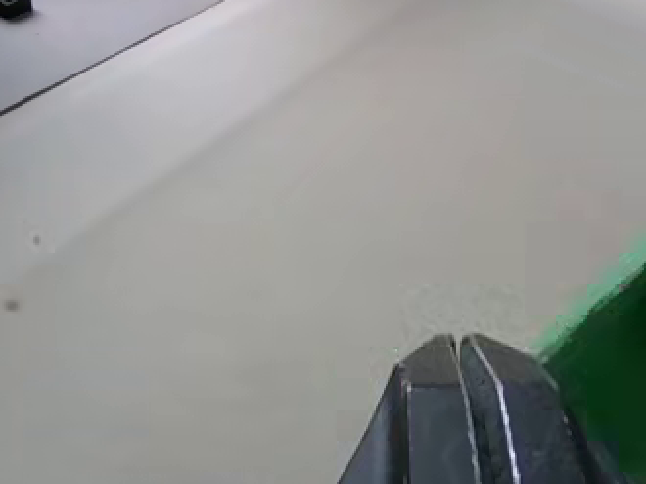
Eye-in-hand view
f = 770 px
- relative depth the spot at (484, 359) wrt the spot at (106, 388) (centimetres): -11.6
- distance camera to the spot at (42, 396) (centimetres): 19.1
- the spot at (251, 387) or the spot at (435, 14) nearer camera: spot at (251, 387)
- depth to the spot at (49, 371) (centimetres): 19.7
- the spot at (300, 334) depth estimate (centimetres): 21.8
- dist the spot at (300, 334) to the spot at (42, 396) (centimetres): 6.8
